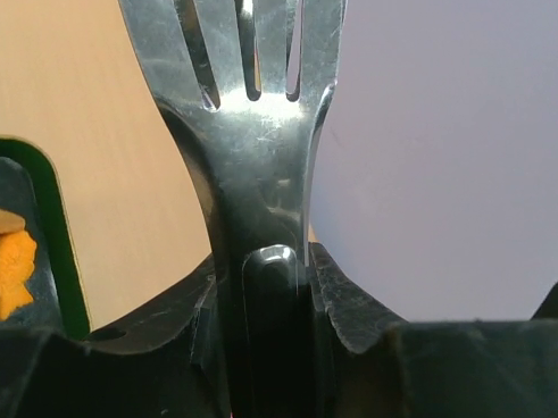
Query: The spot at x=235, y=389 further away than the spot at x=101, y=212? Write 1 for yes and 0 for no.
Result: 0
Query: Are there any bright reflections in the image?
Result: Yes, light reflects brightly off the metal just below the fork's tines.
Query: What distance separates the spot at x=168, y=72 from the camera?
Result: 9.2 cm.
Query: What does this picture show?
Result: It shows a metal fork held in a black gripper above a light tan surface, with part of a green-rimmed dark container at the left.
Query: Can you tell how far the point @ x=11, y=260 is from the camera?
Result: 30.7 cm.
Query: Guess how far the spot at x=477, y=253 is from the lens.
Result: 62.3 cm.
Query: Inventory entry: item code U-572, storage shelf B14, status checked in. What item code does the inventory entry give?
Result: The item code is U-572.
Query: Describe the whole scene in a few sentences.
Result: A shiny metal fork with a dark handle is held by black gripper fingers at the bottom of the view. Behind it are a light tan surface and a plain pale grey-purple area on the right. At the left edge, part of a dark container with a green rim holds something orange and something tan.
